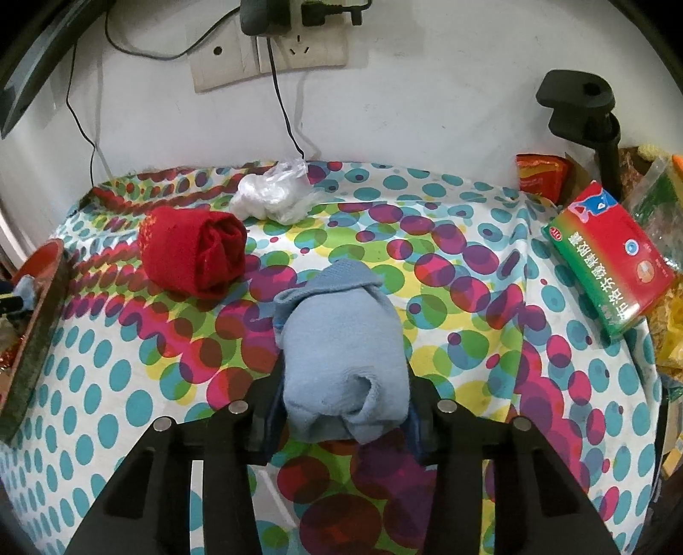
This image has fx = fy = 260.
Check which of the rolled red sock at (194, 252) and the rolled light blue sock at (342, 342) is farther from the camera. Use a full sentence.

Of the rolled red sock at (194, 252) and the rolled light blue sock at (342, 342), the more remote from the camera is the rolled red sock.

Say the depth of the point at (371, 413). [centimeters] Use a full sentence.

Looking through the camera, the point at (371, 413) is about 7.0 centimeters away.

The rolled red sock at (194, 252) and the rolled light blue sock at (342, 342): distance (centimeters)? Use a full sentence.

A straight line from the rolled red sock at (194, 252) to the rolled light blue sock at (342, 342) would be 10.3 centimeters long.

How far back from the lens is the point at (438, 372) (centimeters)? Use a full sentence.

The z-distance from the camera to the point at (438, 372) is 12.3 centimeters.

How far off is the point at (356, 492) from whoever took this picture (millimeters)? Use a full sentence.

The point at (356, 492) appears at a camera distance of 89 millimeters.

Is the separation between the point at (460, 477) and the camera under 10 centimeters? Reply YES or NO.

YES

